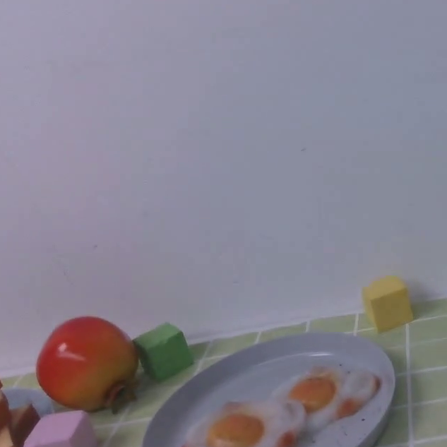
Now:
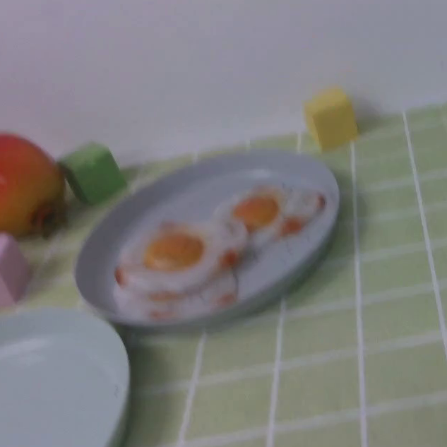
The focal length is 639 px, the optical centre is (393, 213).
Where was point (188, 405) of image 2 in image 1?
out of view
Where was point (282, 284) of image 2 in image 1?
out of view
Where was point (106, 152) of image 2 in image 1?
[178, 333]
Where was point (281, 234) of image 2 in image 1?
[338, 416]
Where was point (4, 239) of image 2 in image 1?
[79, 416]
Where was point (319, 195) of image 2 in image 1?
[375, 377]
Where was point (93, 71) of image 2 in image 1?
[176, 257]
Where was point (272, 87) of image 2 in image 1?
[333, 272]
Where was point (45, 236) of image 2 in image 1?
[114, 410]
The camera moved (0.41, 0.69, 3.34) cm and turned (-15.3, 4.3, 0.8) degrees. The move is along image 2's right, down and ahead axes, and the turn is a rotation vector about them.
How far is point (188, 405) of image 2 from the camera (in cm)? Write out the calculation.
Same point in image 1: out of view, so can't triangulate
Depth ≈ 35.1 cm
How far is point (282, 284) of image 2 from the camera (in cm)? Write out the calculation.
Same point in image 1: out of view, so can't triangulate
Depth ≈ 39.8 cm
